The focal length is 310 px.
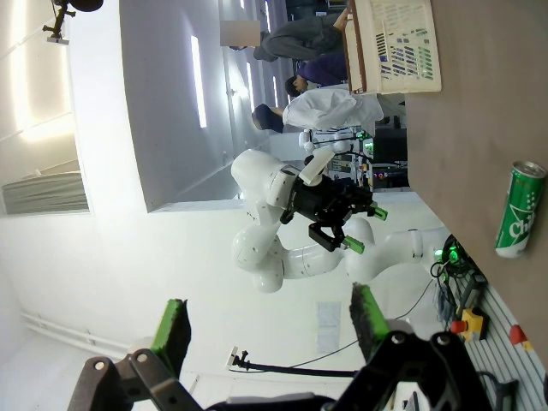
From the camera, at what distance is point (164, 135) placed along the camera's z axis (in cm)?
252.1

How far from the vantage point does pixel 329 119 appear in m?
1.84

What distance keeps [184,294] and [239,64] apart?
3499mm

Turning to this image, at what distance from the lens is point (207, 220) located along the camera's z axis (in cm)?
216.5

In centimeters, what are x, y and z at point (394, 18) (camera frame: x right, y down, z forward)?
(28.5, -45.9, 59.3)

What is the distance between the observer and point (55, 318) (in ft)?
9.96

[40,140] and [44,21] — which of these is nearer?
[44,21]

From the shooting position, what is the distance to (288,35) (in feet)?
5.77

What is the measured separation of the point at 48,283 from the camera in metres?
2.84

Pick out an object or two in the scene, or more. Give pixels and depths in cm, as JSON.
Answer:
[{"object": "shopping basket", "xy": [392, 47], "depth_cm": 61.8}, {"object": "green can", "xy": [520, 211], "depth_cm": 31.8}]

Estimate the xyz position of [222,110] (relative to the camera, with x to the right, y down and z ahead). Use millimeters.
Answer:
(-697, -1343, 3932)

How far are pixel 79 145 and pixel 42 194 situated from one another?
92.4cm

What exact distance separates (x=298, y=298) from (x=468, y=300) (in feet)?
5.36

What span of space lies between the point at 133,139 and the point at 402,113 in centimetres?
194.6

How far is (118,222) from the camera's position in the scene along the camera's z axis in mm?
2325

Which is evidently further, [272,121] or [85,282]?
[85,282]

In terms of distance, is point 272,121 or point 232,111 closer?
point 272,121

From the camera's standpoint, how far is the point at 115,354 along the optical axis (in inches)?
116.90
